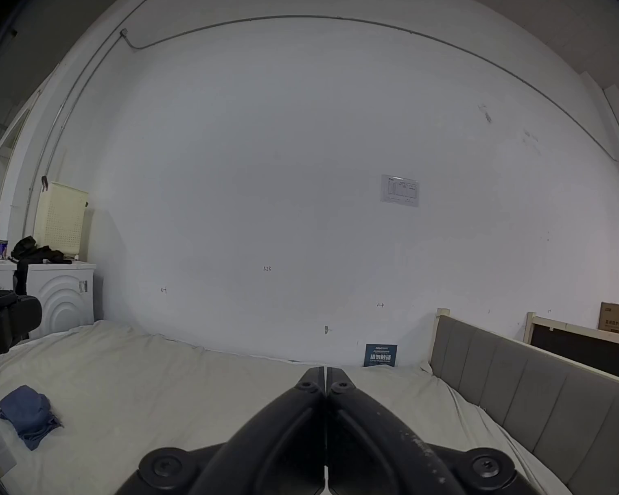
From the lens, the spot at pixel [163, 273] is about 4.0 ft away.
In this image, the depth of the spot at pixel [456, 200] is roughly 3.9 ft.
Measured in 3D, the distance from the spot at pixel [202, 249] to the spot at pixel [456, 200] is 4.9 ft.
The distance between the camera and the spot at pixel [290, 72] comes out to 4.3 ft.
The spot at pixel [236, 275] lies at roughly 3.9 ft from the camera.
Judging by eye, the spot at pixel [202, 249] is 4.0 ft from the camera.
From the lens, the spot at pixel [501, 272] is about 3.7 ft away.
